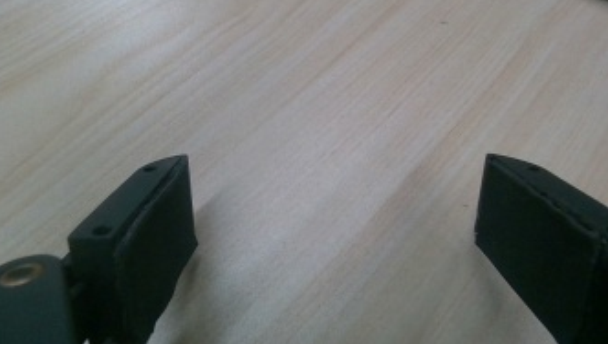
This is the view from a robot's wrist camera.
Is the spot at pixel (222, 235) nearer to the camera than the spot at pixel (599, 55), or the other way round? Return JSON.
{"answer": "spot at pixel (222, 235)"}

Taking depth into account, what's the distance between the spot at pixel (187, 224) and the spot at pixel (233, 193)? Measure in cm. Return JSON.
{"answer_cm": 2.8}

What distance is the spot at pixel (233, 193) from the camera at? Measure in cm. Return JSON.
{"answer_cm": 11.6}

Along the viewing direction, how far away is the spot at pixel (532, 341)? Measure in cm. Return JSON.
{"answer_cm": 10.3}

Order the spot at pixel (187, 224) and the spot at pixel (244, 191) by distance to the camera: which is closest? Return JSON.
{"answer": "spot at pixel (187, 224)"}

